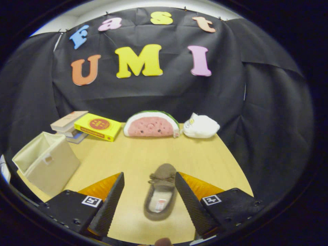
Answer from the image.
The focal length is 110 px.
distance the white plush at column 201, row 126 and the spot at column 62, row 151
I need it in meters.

They're about 0.626 meters apart.

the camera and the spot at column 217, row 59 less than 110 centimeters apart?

Yes.

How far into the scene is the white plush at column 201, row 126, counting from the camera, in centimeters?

It's about 55.2 centimeters away.

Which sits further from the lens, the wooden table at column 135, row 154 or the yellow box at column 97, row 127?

I think the yellow box.

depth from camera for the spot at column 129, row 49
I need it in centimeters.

Around 63.3 centimeters.

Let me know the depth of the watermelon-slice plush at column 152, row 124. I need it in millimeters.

The watermelon-slice plush at column 152, row 124 sits about 562 millimeters away.

